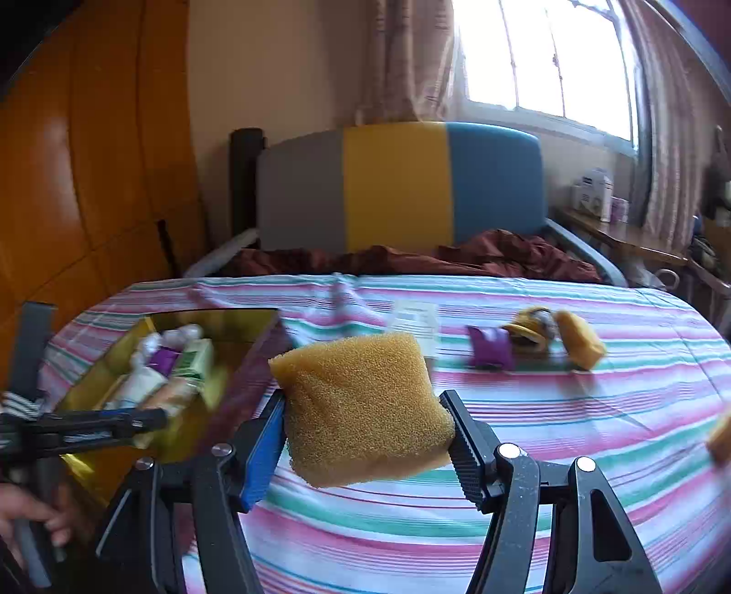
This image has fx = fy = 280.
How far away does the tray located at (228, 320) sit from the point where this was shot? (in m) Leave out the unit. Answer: 0.337
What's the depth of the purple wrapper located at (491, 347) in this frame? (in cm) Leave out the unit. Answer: 27.4
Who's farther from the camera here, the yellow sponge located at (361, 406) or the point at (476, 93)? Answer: point at (476, 93)
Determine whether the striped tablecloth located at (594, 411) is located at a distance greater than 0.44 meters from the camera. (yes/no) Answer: No.
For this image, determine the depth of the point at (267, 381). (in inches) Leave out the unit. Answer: 10.6
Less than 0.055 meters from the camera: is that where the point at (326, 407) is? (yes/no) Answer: No.
